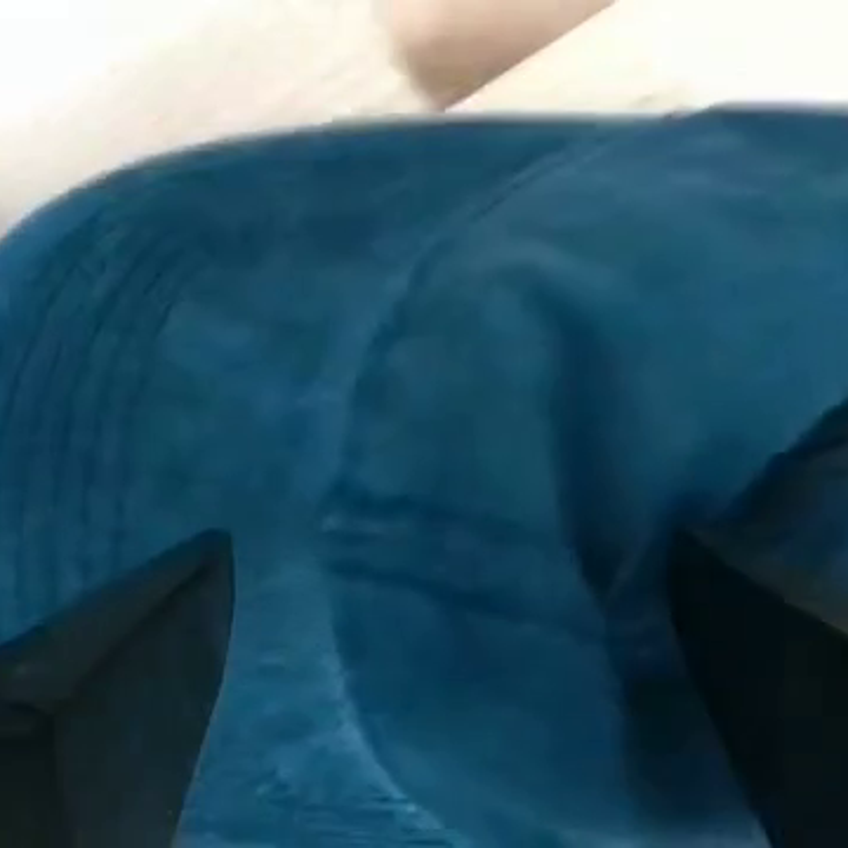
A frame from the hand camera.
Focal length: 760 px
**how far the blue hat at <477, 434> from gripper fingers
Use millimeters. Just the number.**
19

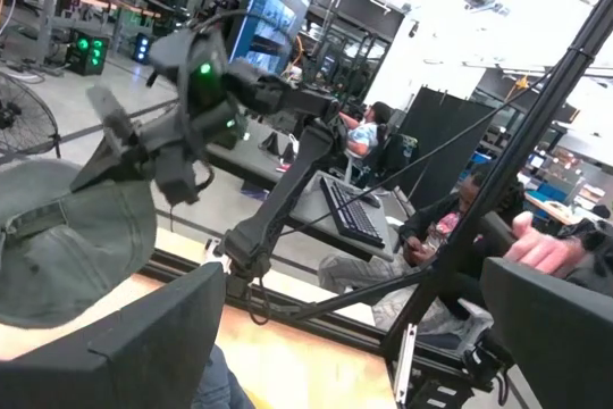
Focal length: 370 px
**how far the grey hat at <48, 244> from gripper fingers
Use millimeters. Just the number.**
367

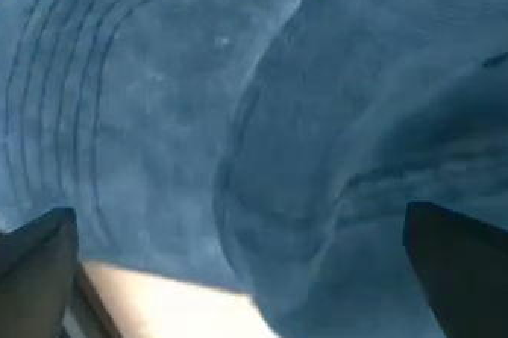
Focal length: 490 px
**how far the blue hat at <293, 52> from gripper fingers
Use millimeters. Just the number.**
39

